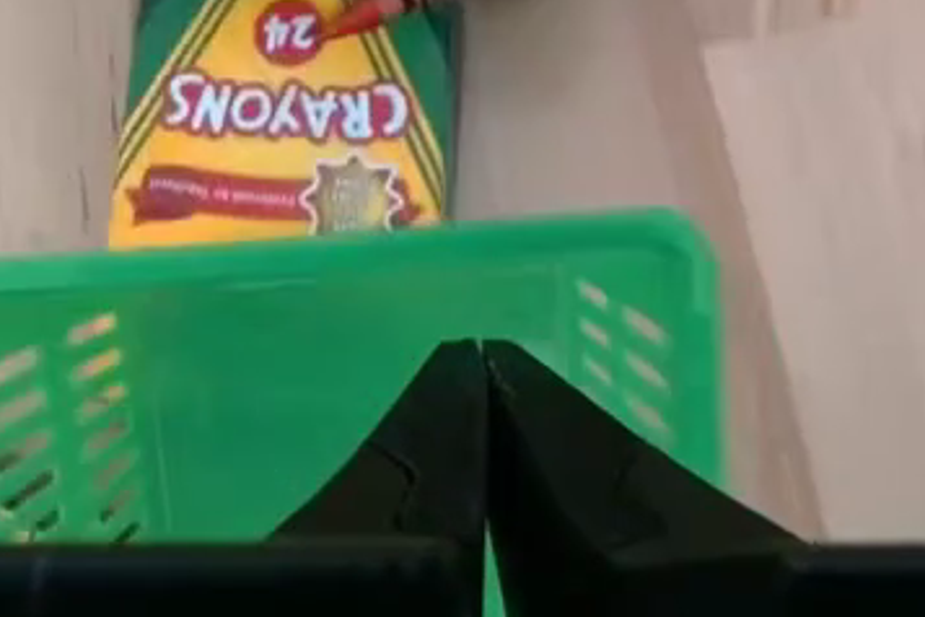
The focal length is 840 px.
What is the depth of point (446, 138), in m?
0.186
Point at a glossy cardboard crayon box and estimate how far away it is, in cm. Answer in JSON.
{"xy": [286, 141], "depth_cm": 18.6}
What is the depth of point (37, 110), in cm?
22.1
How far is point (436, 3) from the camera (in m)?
0.190
